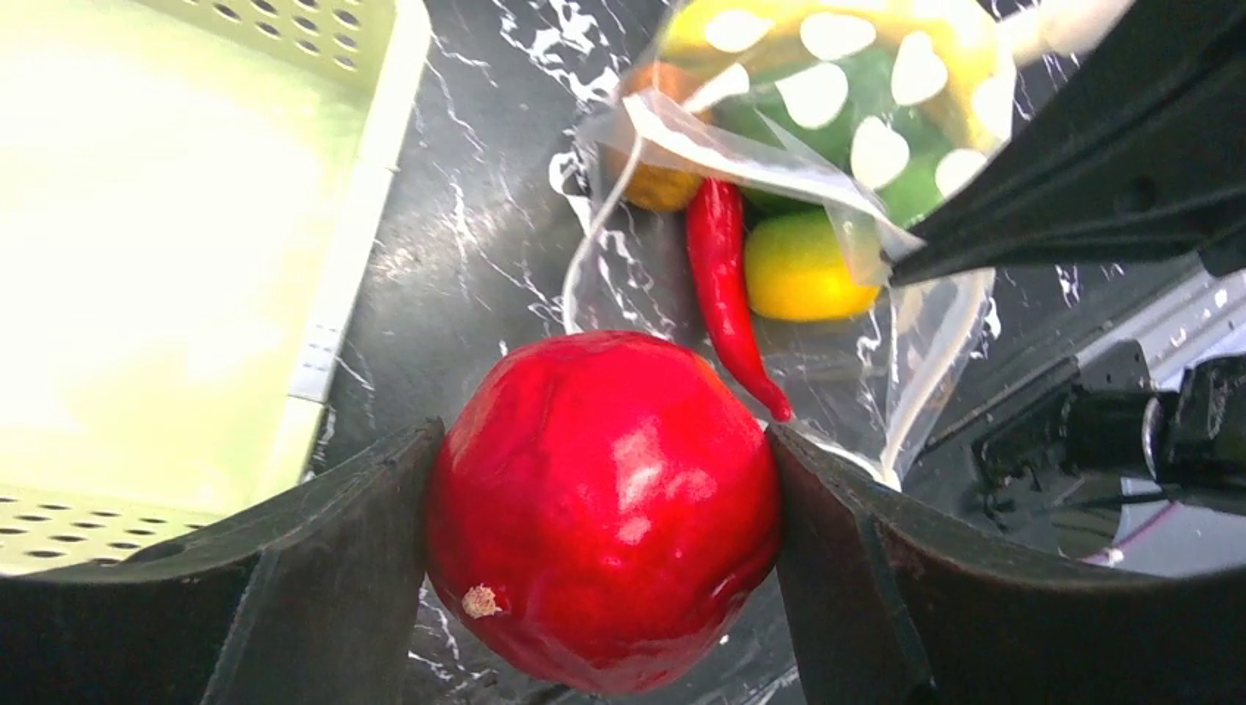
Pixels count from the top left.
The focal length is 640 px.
Which way must the red fruit seen at (x=603, y=483) move to reach the bag seen at (x=827, y=102), left or right? -> right
As seen in the frame, should the bright red chili pepper be carried up or down to reach the bag seen at (x=827, y=102)? -> up
For moving the red fruit seen at (x=603, y=483) to the bright red chili pepper, state the direction in the image: up or down. -> up
Using the bright red chili pepper as the baseline, is the red fruit seen at (x=603, y=483) farther from the camera or closer to it? -> closer
From what you can see, is the red fruit seen at (x=603, y=483) too wide to fit between fingers opened to 8 centimetres? Return a boolean. -> False
